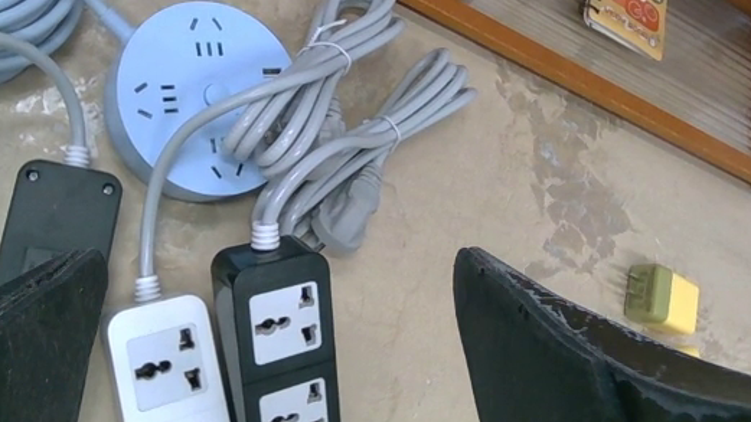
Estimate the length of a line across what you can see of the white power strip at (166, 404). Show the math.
Actual size ≈ 4.8 cm
Endpoints: (121, 414), (224, 393)
Size in pixels = √((224 - 121)² + (414 - 393)²) = 105 px
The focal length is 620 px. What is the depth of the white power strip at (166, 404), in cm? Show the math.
Depth = focal length · actual size / size in pixels = 620 · 4.8 / 105 = 28.3 cm
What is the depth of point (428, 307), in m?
0.396
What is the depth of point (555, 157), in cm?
46.5
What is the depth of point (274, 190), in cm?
30.5
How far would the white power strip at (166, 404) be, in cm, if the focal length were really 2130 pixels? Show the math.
Depth = focal length · actual size / size in pixels = 2130 · 4.8 / 105 = 97.4 cm
